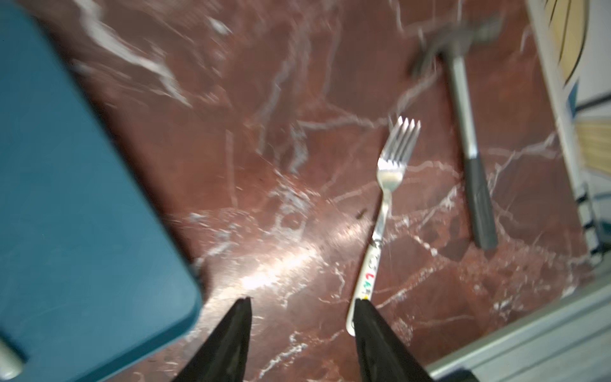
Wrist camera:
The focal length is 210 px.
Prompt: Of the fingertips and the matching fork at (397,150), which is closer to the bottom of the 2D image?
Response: The fingertips.

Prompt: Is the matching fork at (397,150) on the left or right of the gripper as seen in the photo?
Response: Right.

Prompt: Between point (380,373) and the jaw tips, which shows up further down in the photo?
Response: Point (380,373).

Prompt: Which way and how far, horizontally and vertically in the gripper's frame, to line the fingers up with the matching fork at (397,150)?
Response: Right: 8.0 centimeters, up: 3.4 centimeters.

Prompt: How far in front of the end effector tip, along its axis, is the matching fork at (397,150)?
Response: 11.2 centimeters.

